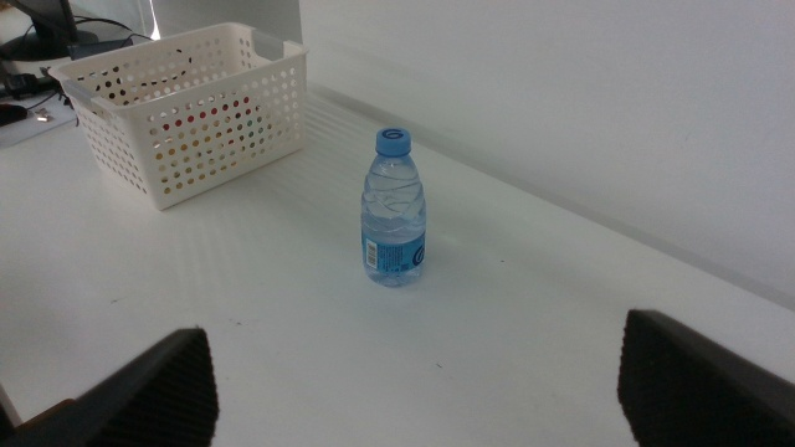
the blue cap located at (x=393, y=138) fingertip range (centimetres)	41.0
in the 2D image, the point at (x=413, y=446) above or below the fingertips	below
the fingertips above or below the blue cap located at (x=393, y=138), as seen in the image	below
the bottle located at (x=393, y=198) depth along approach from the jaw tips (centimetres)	39.8
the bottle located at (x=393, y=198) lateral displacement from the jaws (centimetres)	left: 1.0
